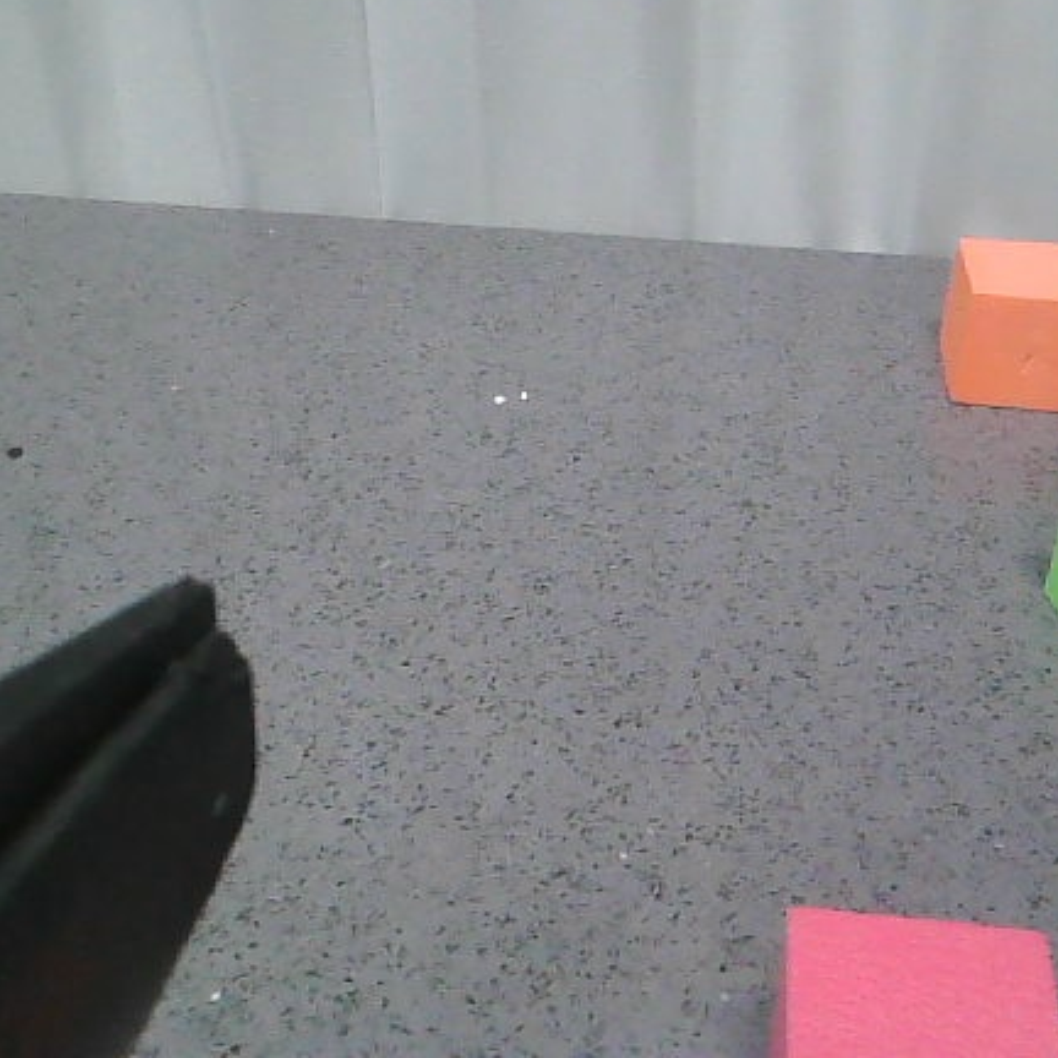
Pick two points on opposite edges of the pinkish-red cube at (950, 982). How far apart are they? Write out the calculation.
Physical span ≈ 6.1 cm
Edges: (782, 982), (1056, 982)
Apparent span = 1056 - 782 = 274 px
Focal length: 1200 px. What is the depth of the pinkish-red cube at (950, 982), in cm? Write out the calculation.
Depth = focal length · physical span / apparent span = 1200 · 6.1 / 274 = 26.7 cm
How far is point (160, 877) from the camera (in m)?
0.085
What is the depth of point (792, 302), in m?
0.654
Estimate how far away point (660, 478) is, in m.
0.518
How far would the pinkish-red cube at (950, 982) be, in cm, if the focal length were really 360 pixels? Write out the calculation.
Depth = focal length · physical span / apparent span = 360 · 6.1 / 274 = 8.0 cm
